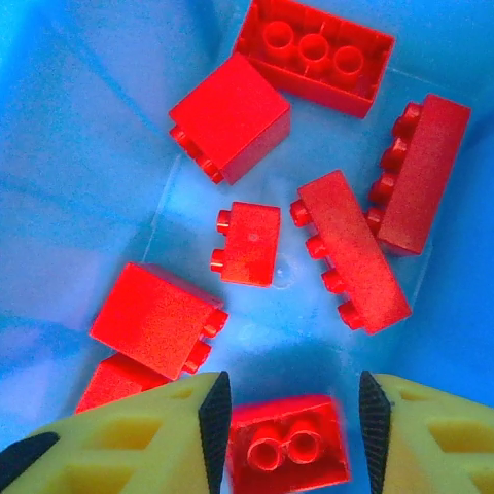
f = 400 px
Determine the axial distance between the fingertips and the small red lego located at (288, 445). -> 3 cm along the approach axis.
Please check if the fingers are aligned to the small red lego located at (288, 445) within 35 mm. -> no
